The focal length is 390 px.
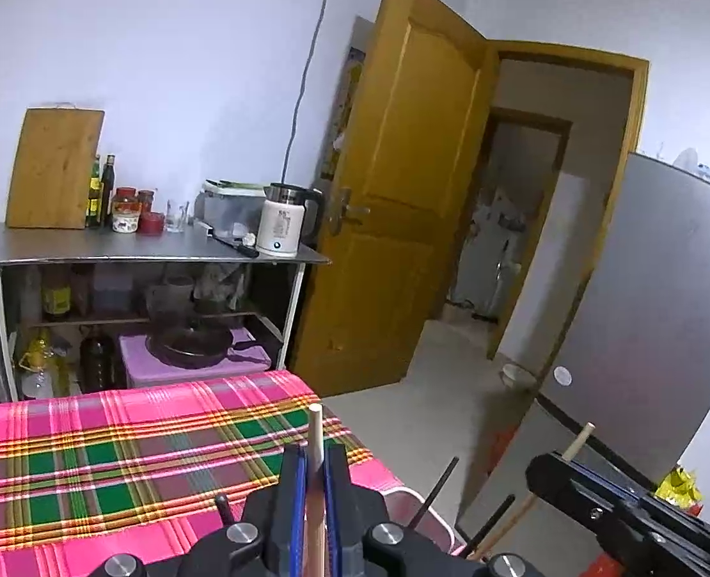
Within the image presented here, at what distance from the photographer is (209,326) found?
138.7 cm

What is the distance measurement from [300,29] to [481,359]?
8.458 feet

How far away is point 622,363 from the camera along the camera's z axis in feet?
2.84

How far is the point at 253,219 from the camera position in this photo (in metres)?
1.42

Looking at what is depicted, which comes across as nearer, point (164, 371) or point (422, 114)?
point (164, 371)

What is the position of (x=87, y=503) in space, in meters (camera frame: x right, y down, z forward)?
(-0.270, 0.209, 0.285)

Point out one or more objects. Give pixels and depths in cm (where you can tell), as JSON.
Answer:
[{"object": "grey fridge", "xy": [667, 316]}, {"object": "wooden door", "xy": [405, 181], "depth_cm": 166.5}, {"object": "light wooden chopstick", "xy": [316, 521]}]

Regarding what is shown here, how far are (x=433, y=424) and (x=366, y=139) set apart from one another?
55.07 inches

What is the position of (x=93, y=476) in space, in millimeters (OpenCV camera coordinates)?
(-286, 196, 323)

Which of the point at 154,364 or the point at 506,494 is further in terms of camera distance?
the point at 154,364

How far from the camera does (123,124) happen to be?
1.19 m

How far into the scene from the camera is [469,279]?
3769 mm

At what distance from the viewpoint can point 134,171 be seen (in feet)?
4.22

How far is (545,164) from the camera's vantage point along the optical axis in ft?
9.95

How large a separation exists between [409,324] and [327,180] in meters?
0.86

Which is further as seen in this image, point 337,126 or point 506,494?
point 337,126

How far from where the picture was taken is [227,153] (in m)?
1.50

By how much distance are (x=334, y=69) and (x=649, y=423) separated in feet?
5.93
